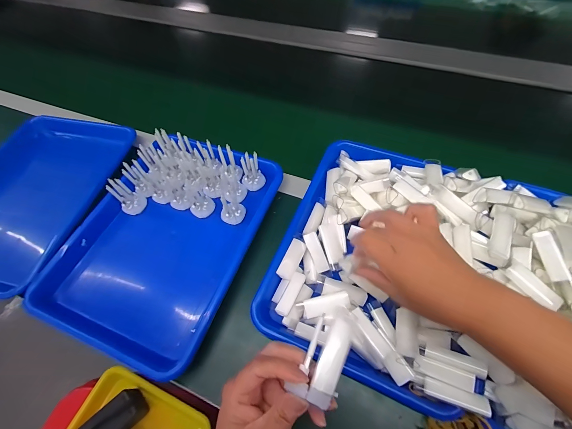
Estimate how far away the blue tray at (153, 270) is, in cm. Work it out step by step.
Opposite edges: (261, 158), (142, 375)
Physical size ≈ 37.1 cm
Apparent size = √((261 − 142)² + (375 − 158)²) = 247 px
Focal length ≈ 270 px
Depth = focal length × physical size / apparent size = 270 × 37.1 / 247 = 40.6 cm
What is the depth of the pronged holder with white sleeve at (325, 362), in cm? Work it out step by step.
Opposite edges: (347, 316), (304, 399)
Physical size ≈ 7.5 cm
Apparent size = √((347 − 304)² + (399 − 316)²) = 93 px
Depth = focal length × physical size / apparent size = 270 × 7.5 / 93 = 21.8 cm
